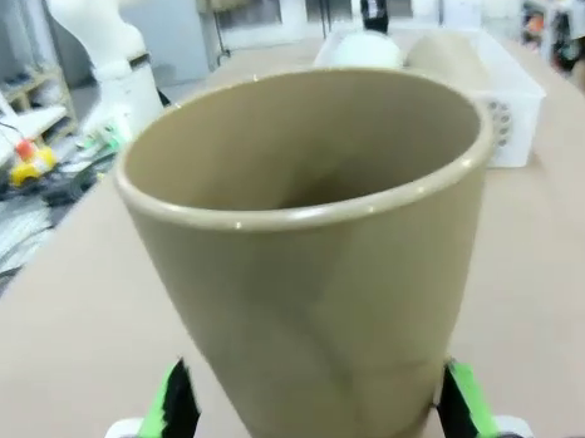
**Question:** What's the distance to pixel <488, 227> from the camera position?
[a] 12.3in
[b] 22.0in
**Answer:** [a] 12.3in

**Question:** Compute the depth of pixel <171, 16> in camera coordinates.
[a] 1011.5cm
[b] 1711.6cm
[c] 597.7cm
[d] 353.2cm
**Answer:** [d] 353.2cm

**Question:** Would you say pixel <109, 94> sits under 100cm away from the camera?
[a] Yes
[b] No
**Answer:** [a] Yes

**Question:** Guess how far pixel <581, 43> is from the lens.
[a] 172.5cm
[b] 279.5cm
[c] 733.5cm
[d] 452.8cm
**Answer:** [a] 172.5cm

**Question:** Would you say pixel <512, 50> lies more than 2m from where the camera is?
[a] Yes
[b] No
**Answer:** [b] No

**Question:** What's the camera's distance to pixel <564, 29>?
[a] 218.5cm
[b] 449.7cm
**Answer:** [a] 218.5cm

